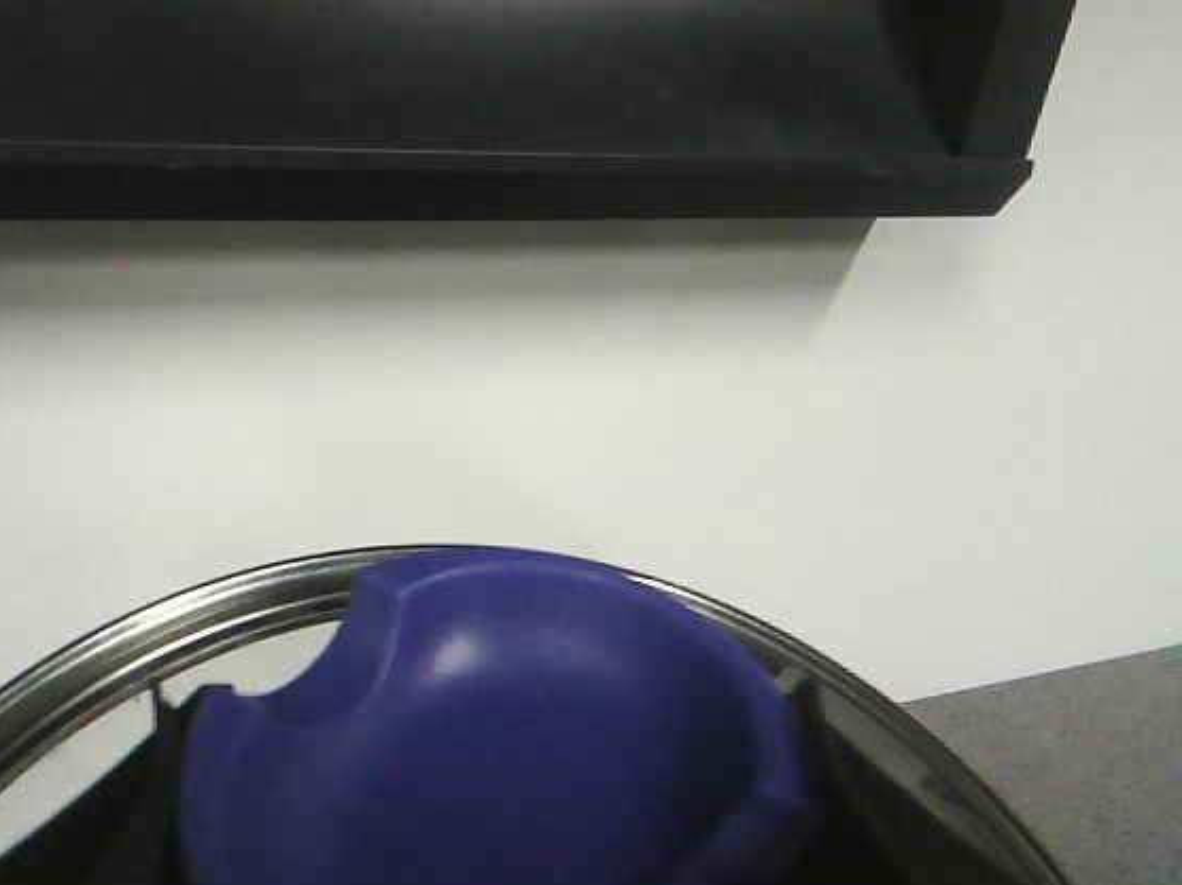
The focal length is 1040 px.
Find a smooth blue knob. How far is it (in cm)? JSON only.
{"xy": [525, 801], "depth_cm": 10.8}
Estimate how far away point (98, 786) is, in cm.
8.7
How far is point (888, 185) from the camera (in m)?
0.393
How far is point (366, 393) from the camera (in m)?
0.411
